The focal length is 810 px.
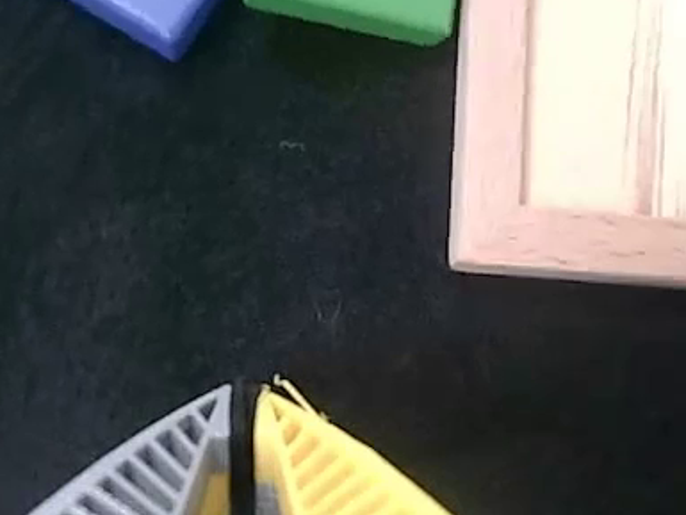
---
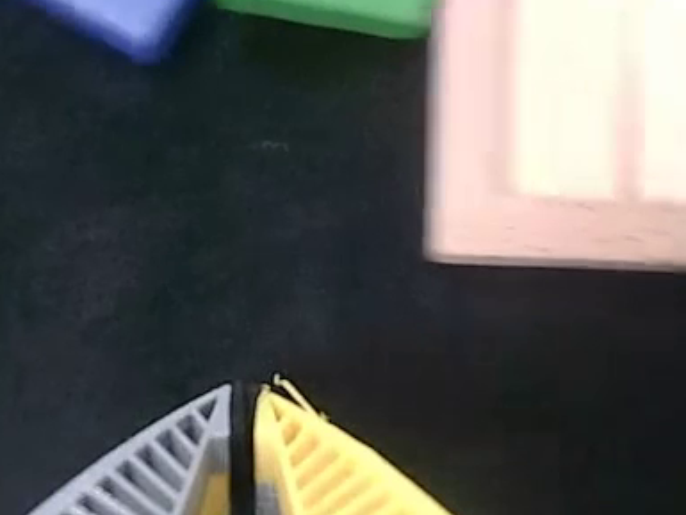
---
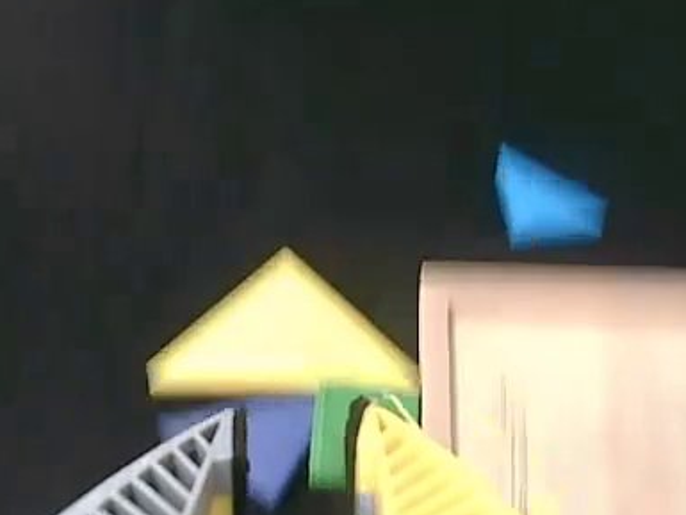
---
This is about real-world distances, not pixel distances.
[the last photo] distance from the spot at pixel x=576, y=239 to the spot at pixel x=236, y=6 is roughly 16.0 centimeters
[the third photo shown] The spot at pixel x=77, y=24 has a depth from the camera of 32.4 centimeters.
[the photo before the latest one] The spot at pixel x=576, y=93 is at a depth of 14.3 centimeters.
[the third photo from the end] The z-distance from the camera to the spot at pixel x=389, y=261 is 13.8 centimeters.
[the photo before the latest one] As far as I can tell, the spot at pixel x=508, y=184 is 13.9 centimeters from the camera.
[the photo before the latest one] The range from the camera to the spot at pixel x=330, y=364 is 13.6 centimeters.
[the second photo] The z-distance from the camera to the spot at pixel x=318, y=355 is 13.6 centimeters.
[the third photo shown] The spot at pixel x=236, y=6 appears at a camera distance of 32.7 centimeters.
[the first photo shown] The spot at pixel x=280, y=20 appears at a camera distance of 14.3 centimeters.
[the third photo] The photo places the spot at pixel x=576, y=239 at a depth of 29.6 centimeters.
